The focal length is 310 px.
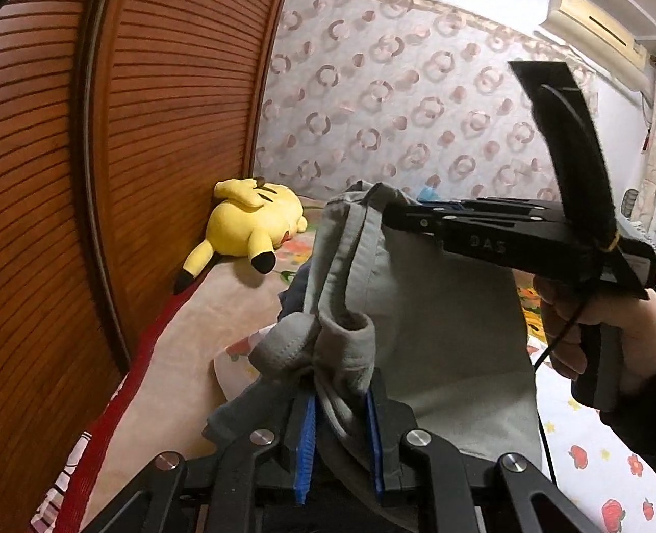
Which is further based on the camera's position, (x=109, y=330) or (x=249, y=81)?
(x=249, y=81)

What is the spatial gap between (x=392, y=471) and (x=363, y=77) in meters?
1.92

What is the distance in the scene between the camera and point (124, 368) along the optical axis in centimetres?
57.6

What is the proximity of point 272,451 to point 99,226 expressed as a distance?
496 mm

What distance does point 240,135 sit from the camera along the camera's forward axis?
90.5 centimetres

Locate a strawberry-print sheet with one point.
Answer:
(621, 495)

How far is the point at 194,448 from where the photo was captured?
13.83 inches

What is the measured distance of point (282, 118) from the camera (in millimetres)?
1778

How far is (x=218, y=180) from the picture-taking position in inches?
33.13

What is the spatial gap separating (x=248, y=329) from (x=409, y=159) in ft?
5.12

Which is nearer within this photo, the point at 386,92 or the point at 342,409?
the point at 342,409

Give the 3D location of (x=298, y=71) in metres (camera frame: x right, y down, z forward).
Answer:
(-0.184, -1.169, 1.615)

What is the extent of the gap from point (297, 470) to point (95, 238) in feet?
1.68

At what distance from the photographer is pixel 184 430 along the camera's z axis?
0.37 metres

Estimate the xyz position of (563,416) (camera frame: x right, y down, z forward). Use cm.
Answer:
(27.9, 17.0, 26.3)

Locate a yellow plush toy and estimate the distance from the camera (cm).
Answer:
(254, 214), 78.8 cm

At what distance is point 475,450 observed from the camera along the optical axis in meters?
0.11

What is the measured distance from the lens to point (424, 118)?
5.391 ft

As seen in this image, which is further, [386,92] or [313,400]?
[386,92]
